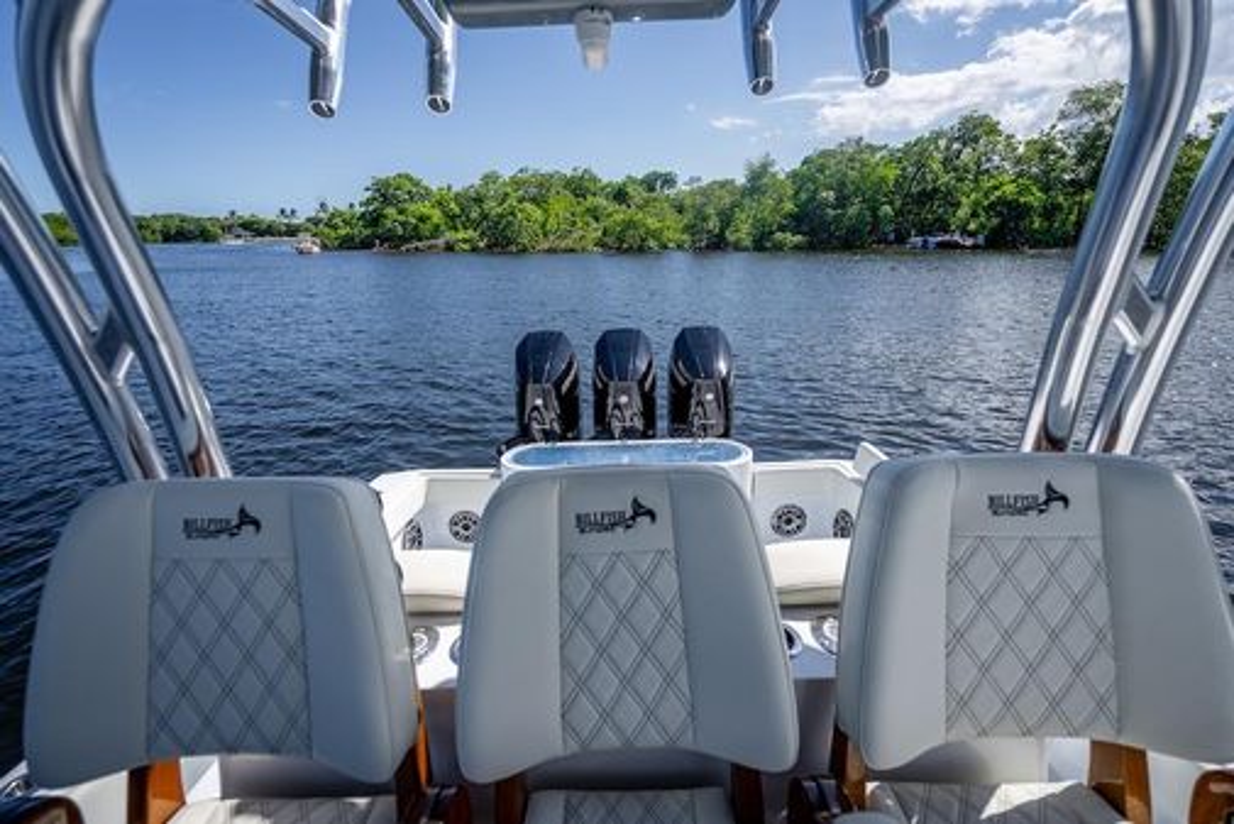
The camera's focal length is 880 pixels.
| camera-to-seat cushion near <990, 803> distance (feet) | 4.4 |
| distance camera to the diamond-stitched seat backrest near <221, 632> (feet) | 4.3 |
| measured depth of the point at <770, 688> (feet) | 4.2 |
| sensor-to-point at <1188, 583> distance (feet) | 4.1 |
